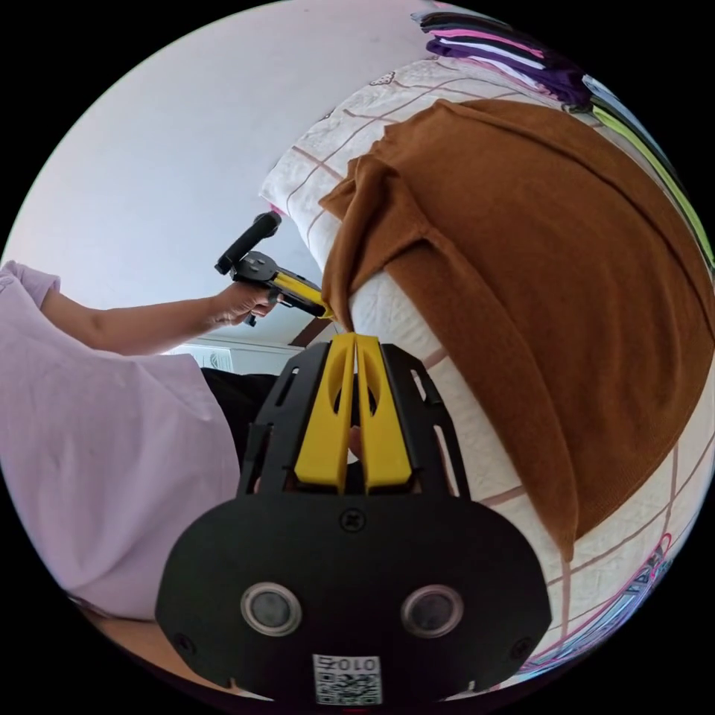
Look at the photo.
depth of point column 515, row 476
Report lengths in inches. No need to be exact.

about 7 inches

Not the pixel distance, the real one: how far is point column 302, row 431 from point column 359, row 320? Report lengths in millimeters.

about 275 millimeters

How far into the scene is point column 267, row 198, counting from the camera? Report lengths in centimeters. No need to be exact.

about 59 centimeters

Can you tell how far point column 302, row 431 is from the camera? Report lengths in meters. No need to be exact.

about 0.07 meters

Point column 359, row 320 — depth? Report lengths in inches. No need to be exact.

about 13 inches

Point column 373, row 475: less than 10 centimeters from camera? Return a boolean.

true

